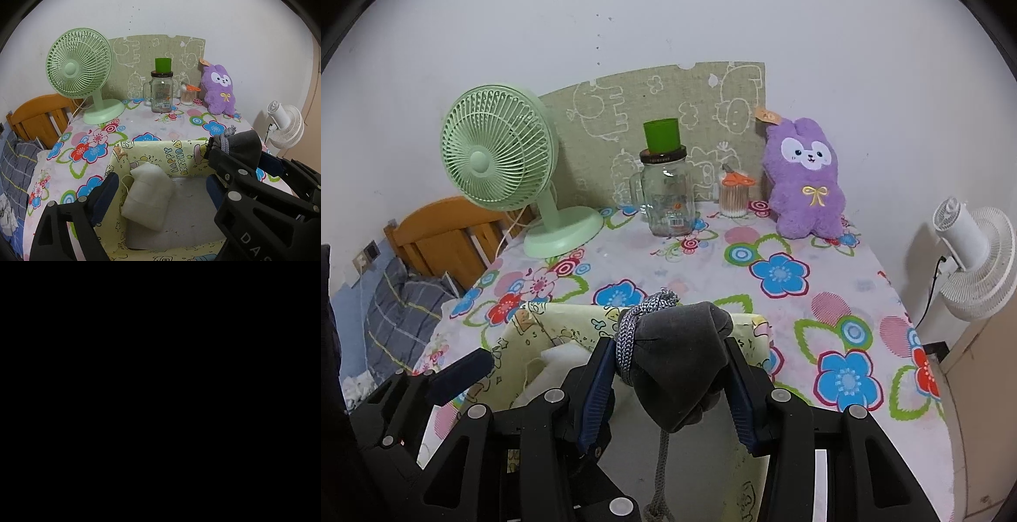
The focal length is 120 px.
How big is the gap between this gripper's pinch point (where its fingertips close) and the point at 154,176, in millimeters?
47

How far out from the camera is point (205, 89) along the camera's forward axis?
1.420ft

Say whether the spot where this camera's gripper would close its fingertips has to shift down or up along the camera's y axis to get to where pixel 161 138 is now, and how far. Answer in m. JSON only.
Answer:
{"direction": "up", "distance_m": 0.039}

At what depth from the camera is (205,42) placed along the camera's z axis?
0.366 m

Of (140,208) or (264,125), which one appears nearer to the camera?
(140,208)

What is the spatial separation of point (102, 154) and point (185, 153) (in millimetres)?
208

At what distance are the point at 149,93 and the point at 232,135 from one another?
17.95 inches

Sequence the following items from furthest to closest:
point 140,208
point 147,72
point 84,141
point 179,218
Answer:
1. point 147,72
2. point 84,141
3. point 179,218
4. point 140,208

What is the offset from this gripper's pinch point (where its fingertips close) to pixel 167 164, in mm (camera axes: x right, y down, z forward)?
(9, 4, 62)

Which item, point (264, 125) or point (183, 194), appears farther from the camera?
point (264, 125)

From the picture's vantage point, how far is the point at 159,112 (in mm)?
422

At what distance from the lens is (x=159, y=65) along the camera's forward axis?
329 millimetres

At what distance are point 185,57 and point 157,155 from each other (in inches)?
17.30

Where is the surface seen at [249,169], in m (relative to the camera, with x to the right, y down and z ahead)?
(0.059, 0.020, 0.066)

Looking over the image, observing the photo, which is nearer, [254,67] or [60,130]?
[254,67]

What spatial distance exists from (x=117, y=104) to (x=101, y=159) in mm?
243

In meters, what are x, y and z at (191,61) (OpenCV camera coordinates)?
(0.124, -0.326, 0.427)

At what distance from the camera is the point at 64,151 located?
0.930 feet

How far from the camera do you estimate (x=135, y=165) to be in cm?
19.7

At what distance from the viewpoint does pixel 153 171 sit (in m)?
0.177

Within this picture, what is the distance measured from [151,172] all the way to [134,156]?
3.5cm

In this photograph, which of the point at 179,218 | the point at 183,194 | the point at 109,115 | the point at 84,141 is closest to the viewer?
the point at 179,218

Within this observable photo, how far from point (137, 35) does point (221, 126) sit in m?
0.458

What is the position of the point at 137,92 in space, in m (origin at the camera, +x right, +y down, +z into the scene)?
(-0.106, -0.209, 0.510)

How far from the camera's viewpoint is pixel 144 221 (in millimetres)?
134

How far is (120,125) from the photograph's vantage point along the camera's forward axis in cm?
36.9

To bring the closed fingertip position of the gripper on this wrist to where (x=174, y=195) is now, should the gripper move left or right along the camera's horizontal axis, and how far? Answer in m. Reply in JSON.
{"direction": "right", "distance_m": 0.023}
